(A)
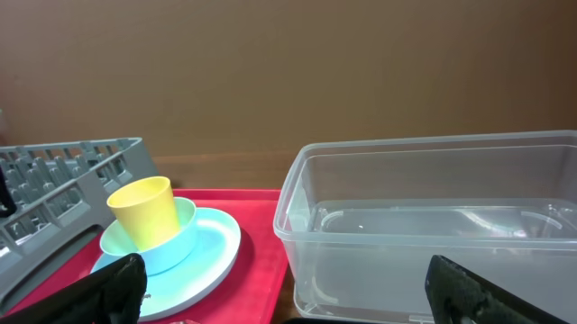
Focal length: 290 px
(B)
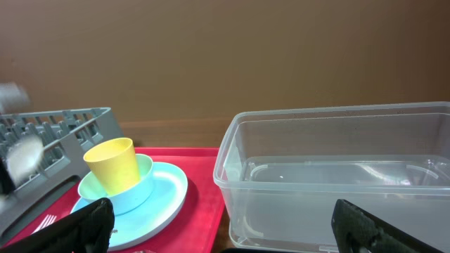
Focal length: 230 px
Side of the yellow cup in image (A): left.
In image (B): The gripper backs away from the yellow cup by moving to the right.
